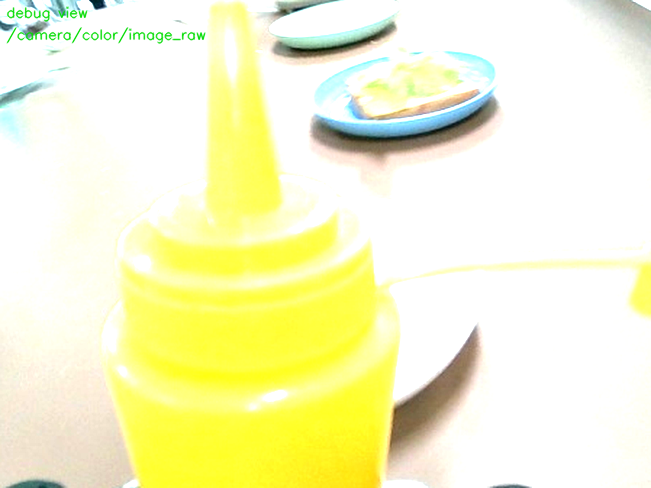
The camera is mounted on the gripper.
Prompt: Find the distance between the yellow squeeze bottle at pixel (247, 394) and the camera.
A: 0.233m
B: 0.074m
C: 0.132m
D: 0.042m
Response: B

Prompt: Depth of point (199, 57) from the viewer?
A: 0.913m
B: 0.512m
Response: A

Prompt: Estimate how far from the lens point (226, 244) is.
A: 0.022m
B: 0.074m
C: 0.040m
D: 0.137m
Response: B

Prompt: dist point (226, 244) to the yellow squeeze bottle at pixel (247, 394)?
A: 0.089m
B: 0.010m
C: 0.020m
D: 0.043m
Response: C

